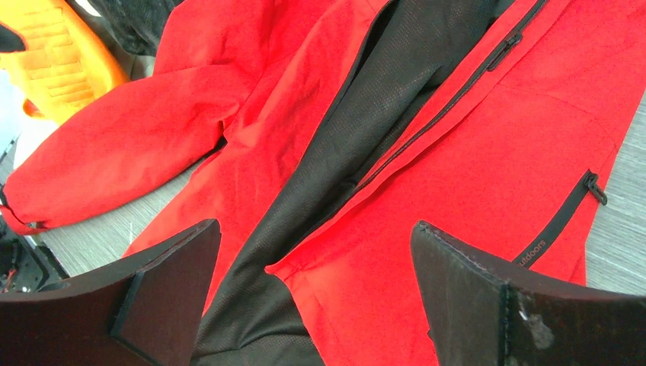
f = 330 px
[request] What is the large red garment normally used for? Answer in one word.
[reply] Wearing
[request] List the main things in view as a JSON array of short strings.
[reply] ["red jacket with black lining", "orange item", "dark fabric", "grey surface", "two black gripper fingers"]
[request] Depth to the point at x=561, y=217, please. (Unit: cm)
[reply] The depth is 25 centimeters.
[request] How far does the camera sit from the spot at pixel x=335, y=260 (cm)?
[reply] 32 centimeters or so.
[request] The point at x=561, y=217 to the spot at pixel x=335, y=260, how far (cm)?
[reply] Looks like 19 centimeters.
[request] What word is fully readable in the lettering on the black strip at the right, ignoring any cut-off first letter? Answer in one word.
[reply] outdoors
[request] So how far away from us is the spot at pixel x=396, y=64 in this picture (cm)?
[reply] Maybe 30 centimeters.
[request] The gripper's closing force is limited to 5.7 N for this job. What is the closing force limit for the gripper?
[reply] The gripper's closing force limit is 5.7 N.
